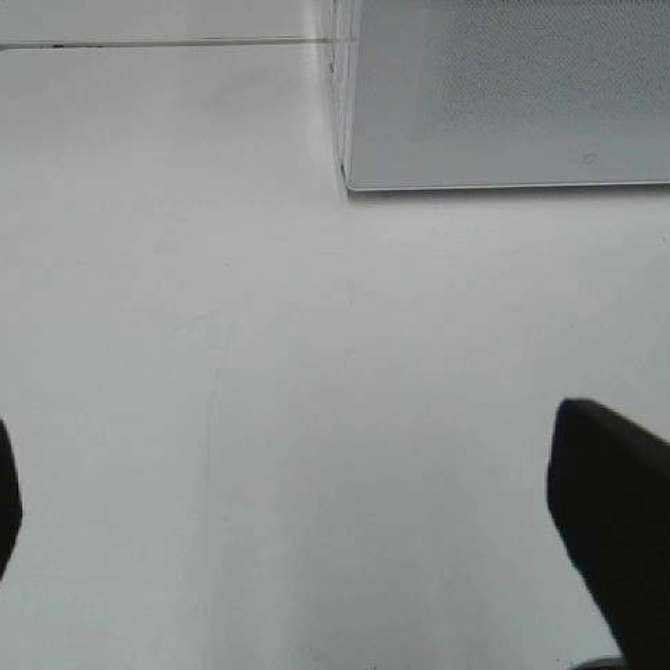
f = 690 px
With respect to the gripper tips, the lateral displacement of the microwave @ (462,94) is 125mm right.
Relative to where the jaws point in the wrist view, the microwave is 39mm up.
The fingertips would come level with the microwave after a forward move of 381mm.
